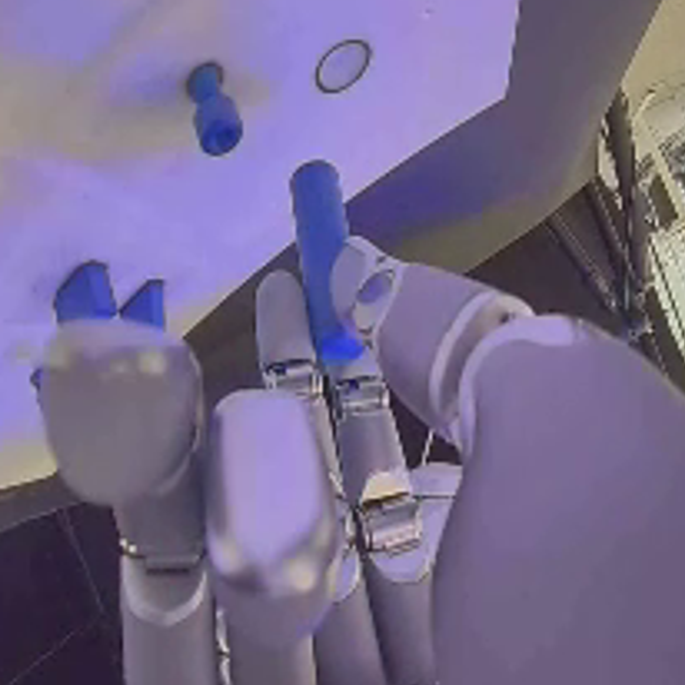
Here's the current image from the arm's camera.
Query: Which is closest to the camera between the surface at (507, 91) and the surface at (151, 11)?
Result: surface at (151, 11)
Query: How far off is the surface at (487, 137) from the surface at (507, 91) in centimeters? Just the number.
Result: 4.7
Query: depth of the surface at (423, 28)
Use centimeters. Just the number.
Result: 16.6
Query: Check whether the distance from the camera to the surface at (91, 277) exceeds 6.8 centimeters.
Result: Yes.
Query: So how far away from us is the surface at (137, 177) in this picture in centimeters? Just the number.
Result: 15.4
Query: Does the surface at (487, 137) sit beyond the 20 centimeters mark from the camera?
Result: Yes.
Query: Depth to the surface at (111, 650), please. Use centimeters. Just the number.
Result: 75.6
